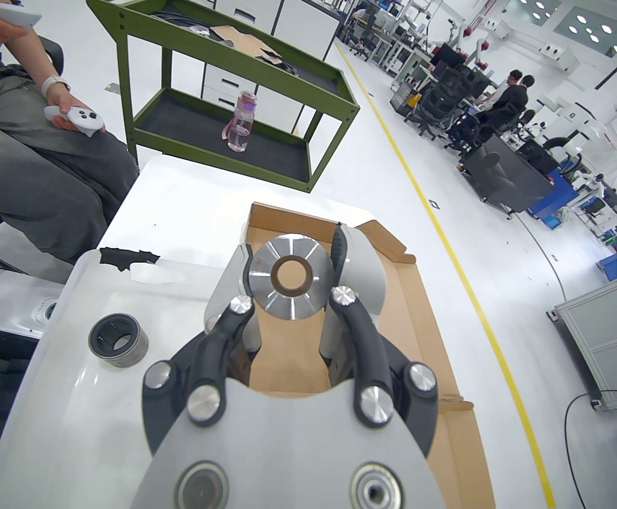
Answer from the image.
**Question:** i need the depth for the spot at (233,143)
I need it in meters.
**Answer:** Roughly 0.917 meters.

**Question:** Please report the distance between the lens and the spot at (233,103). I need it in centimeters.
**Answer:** It's about 167.1 centimeters away.

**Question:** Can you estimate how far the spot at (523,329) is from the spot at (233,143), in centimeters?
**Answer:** Close to 250.9 centimeters.

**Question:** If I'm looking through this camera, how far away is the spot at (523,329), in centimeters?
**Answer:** Approximately 175.0 centimeters.

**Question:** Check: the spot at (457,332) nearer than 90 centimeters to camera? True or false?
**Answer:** False.

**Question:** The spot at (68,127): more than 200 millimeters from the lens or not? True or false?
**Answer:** True.

